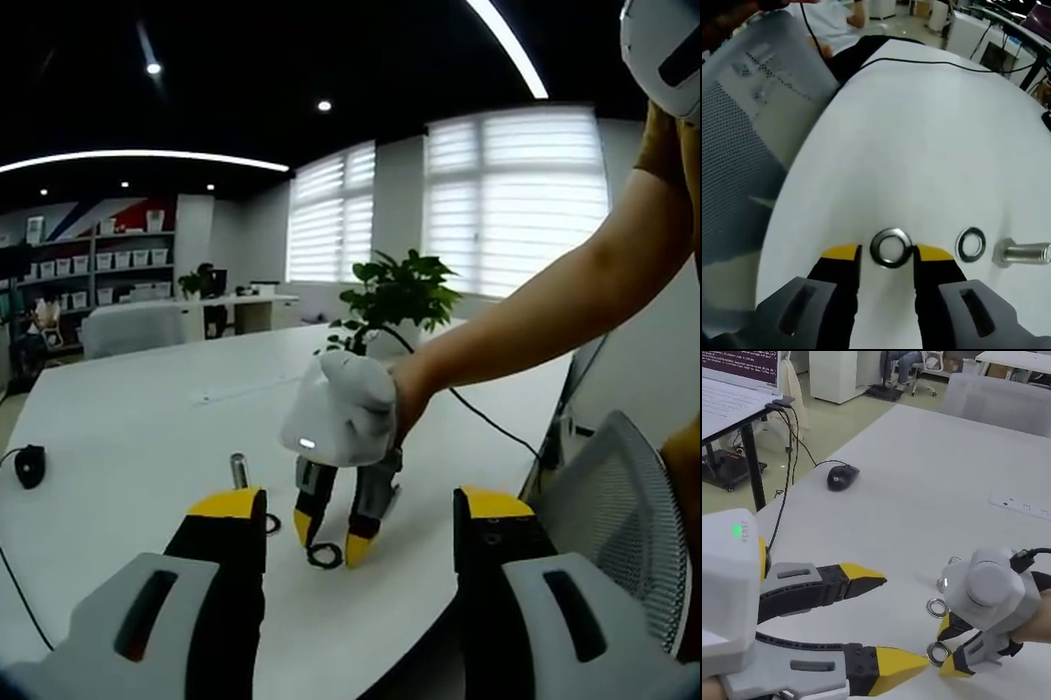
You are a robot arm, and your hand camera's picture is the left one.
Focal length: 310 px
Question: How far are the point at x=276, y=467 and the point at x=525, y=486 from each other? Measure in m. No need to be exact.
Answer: 0.37 meters.

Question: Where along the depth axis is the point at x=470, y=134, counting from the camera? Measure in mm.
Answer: 2160 millimeters.

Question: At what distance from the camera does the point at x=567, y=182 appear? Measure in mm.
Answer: 1686 millimeters.

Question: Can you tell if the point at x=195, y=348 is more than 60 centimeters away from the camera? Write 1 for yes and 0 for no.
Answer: 1

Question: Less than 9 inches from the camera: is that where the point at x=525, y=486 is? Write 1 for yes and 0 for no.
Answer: 0

